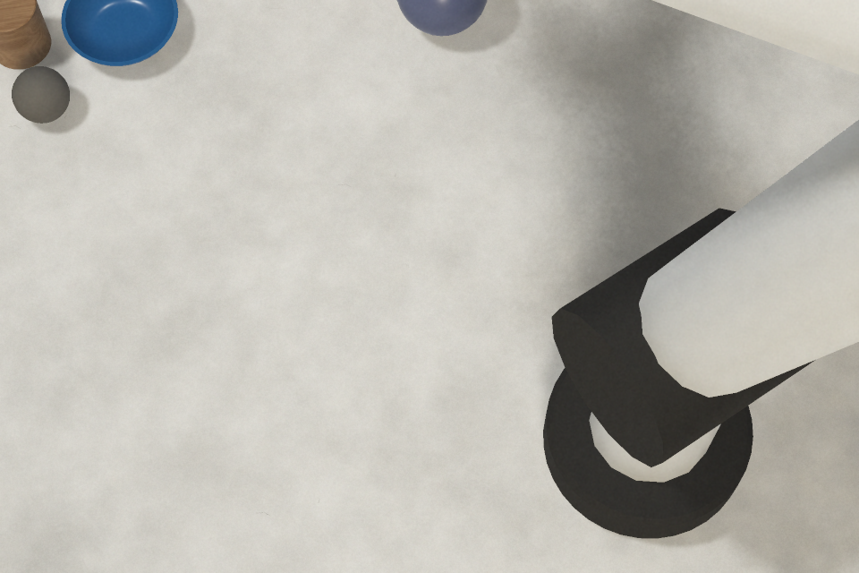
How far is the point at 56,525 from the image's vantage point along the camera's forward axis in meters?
0.981

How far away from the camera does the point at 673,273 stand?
74.9 centimetres

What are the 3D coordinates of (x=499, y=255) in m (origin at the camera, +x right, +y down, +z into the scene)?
(0.048, -0.021, 1.060)

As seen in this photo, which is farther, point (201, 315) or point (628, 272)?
point (201, 315)

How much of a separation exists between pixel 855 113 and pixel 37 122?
1.901ft

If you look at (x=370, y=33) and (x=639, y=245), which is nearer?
(x=639, y=245)

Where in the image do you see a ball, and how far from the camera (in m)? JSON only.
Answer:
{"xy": [40, 94], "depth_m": 1.068}

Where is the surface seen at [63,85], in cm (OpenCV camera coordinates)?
(-25.5, -14.0, 108.1)

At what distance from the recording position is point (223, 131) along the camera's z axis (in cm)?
109.9

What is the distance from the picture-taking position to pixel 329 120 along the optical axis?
3.618 feet

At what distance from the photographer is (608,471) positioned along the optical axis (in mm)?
960

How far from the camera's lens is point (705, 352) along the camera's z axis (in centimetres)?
72.7

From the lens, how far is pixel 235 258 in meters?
1.058

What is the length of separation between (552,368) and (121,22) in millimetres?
407

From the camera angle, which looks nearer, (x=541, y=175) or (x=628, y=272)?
(x=628, y=272)

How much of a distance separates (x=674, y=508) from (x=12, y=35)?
55.5 centimetres

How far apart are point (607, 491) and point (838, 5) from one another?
1.850 ft

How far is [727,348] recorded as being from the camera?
0.705 meters
